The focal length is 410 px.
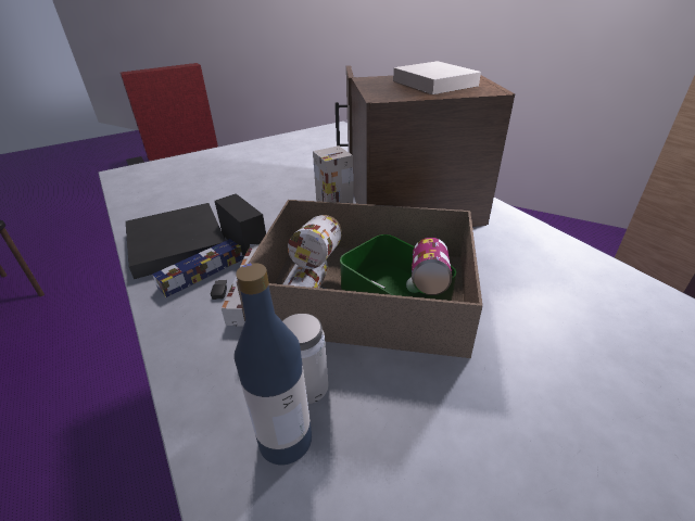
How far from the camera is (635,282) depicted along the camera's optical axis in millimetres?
846

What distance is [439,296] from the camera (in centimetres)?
74.5

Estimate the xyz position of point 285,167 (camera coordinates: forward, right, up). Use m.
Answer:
(1.373, -0.209, 0.311)

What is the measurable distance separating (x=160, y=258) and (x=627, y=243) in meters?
2.075

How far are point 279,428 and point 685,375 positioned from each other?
64.6cm

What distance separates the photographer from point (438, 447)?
22.43 inches

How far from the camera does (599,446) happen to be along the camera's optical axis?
56.5 cm

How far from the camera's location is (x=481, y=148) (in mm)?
917

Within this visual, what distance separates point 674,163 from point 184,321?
6.515 feet

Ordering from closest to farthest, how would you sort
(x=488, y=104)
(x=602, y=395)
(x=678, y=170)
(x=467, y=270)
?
(x=602, y=395), (x=467, y=270), (x=488, y=104), (x=678, y=170)

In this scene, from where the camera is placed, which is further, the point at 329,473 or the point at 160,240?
the point at 160,240

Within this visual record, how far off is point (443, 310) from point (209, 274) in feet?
1.707

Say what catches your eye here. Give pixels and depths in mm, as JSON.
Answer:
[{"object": "jar", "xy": [314, 241], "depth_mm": 735}, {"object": "bottle", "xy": [270, 372], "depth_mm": 447}, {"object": "can", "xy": [431, 267], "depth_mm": 673}, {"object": "box", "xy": [333, 175], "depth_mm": 929}]

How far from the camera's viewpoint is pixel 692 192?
168.9 centimetres

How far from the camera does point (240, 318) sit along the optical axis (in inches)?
29.91

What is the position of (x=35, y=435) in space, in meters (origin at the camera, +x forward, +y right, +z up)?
(1.582, -1.205, -0.677)

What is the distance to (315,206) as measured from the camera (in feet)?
3.017

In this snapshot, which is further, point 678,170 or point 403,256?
point 678,170
